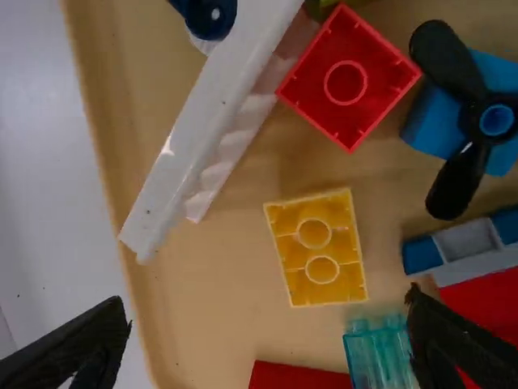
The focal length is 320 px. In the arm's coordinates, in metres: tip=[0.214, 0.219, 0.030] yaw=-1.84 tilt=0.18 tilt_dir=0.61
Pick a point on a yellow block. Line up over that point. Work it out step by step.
Yellow block: at (316, 247)
Spot straight below the gripper: (278, 258)
Error right in the picture ≈ 0.014 m
Error up in the picture ≈ 0.006 m
Picture right, in the arm's axes = (cos(yaw), sin(yaw)) = (cos(-1.84), sin(-1.84)) = (-0.266, -0.964)
Picture up, in the arm's axes = (-sin(yaw), cos(yaw)) = (0.964, -0.266)
Move = error right · picture right + error up · picture up = 0.014 · (-0.266, -0.964) + 0.006 · (0.964, -0.266) = (0.002, -0.015) m
Target = tip + move = (0.214, 0.219) + (0.002, -0.015) = (0.216, 0.204) m
Length of the move = √(0.002² + (-0.015)²) = 0.015 m
Lined up before moving (within 0.02 m)? 0.015 < 0.02, so yes
